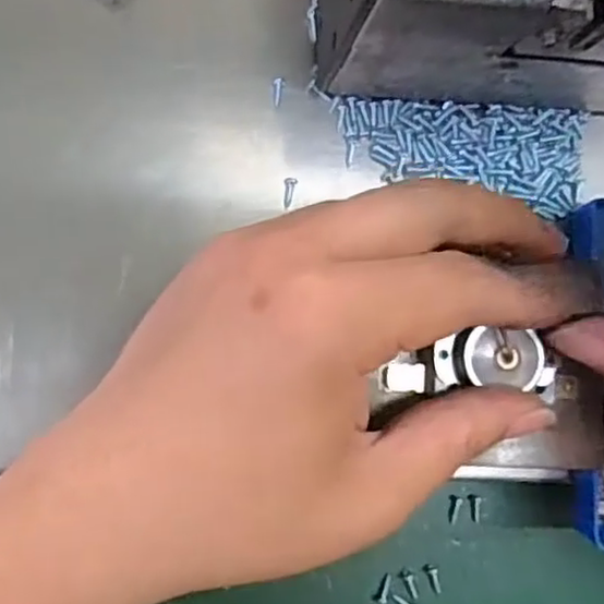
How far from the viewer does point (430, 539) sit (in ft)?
0.89

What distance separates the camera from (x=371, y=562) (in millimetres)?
267

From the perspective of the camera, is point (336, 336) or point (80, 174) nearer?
point (336, 336)

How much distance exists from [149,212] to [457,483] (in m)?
0.15

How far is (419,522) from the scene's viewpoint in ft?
0.89

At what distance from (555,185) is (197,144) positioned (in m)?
0.13

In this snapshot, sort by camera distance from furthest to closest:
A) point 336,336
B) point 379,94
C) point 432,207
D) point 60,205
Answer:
point 379,94, point 60,205, point 432,207, point 336,336

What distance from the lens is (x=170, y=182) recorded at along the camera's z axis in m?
0.24

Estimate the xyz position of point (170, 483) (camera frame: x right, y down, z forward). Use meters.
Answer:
(-0.031, 0.042, 0.175)

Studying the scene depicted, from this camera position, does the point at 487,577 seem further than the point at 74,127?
Yes

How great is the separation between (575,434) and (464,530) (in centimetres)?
6.3

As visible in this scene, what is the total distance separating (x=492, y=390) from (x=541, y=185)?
0.09m

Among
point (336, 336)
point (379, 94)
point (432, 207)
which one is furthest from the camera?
point (379, 94)

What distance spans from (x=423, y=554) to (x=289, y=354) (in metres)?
0.14

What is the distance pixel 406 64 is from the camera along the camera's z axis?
222 millimetres

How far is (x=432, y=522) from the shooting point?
27.1 centimetres

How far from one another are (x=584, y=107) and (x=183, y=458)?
0.19m

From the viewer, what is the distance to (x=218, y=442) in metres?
0.17

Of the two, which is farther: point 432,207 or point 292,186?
point 292,186

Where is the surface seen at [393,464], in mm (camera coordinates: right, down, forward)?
(24, 42, 198)

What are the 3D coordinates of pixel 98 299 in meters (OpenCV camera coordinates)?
(-0.064, -0.001, 0.231)

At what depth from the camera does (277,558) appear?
188 millimetres

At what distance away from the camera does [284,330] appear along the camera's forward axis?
0.17m
